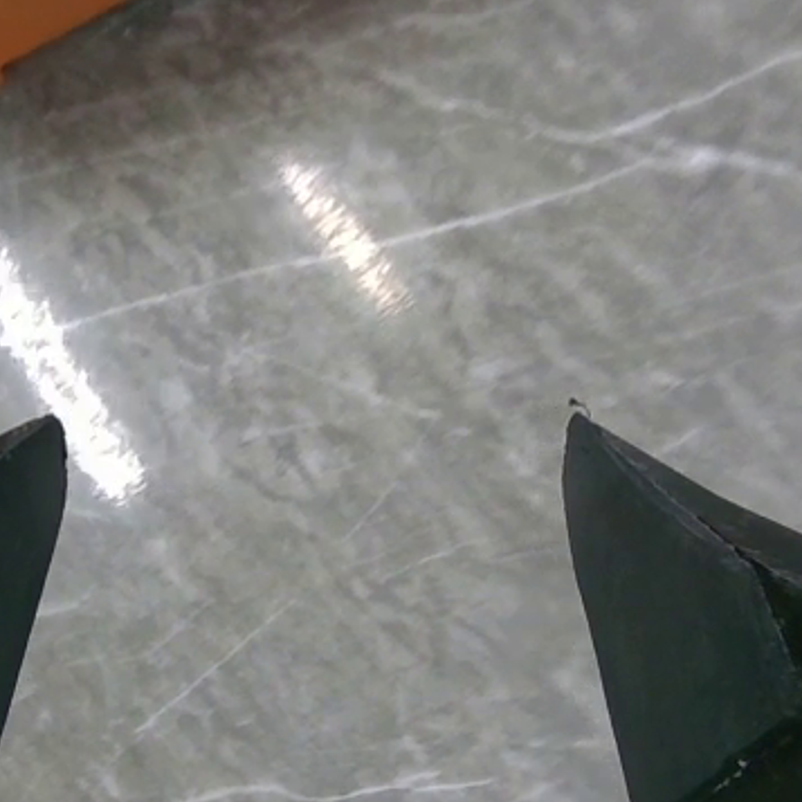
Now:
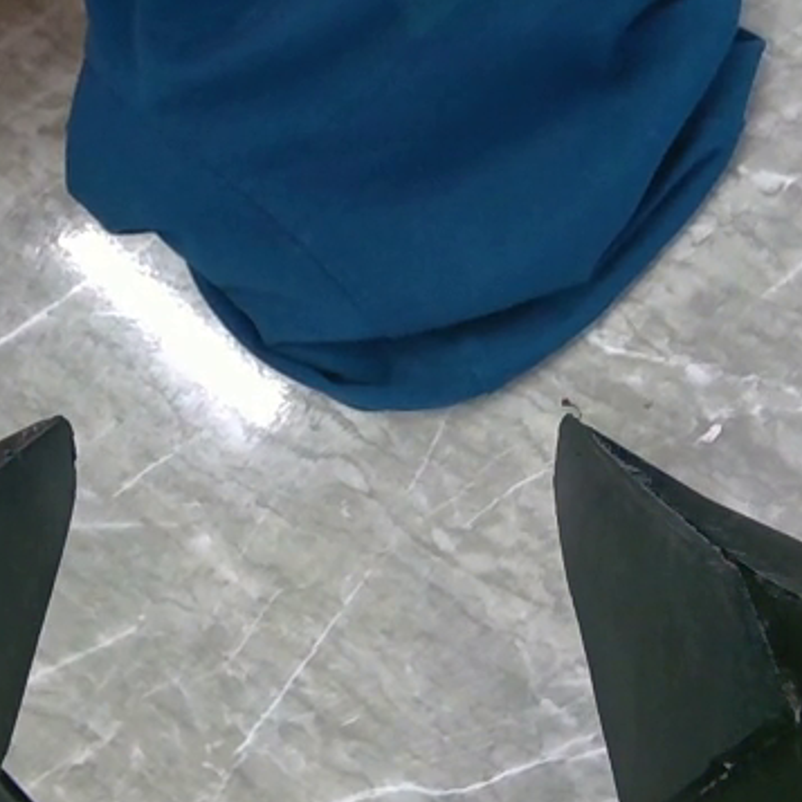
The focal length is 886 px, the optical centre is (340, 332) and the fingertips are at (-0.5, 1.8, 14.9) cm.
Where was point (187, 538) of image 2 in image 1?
[146, 538]
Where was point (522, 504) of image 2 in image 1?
[428, 573]
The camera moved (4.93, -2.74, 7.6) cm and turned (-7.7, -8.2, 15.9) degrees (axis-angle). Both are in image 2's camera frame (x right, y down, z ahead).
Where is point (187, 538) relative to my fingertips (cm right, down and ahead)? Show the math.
In image 1: (146, 538)
Lens distortion: small
With the camera's turn undone = (146, 538) rotated by (7.7, 8.2, -15.9) degrees = (322, 441)
Disparity in x = 322 - 187 = 135 px
Pixels from centre = 322 - 340 = -18 px
Depth = (focal length * move right - pixels from centre * move ahead) / disparity = (886 * 4.93 - (-18) * 7.6) / 135 = (4367.98 - (-136.8)) / 135 = 4504.78 / 135 = 33.4 cm
Right of the camera = (x - centre x) * depth / focal length = (187 - 340) * 33.4 / 886 = -5.8 cm
Down from the camera = (y - centre y) * depth / focal length = (538 - 332) * 33.4 / 886 = 7.8 cm
From the fingertips = (right, down, depth) - fingertips = (-5.8, 7.8, 33.4) - (-0.5, 1.8, 14.9) = (-5.3, 6.0, 18.5) cm
Is that point where the fingertips would close? no
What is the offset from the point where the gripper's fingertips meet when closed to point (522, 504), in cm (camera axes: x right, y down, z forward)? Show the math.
In image 1: (428, 573)
Lens distortion: small
With the camera's turn undone = (428, 573) rotated by (7.7, 8.2, -15.9) degrees = (601, 405)
Disparity in y = 405 - 504 = -99 px
Pixels from centre = 405 - 332 = 73 px
Depth = (focal length * move down - pixels from centre * move ahead) / disparity = (886 * (-2.74) - 73 * 7.6) / (-99) = (-2427.64 - 554.8) / (-99) = -2982.44 / (-99) = 30.1 cm
Right of the camera = (x - centre x) * depth / focal length = (522 - 340) * 30.1 / 886 = 6.2 cm
Down from the camera = (y - centre y) * depth / focal length = (504 - 332) * 30.1 / 886 = 5.8 cm
From the fingertips = (right, down, depth) - fingertips = (6.2, 5.8, 30.1) - (-0.5, 1.8, 14.9) = (6.7, 4.0, 15.2) cm
Is that point where the fingertips would close? no
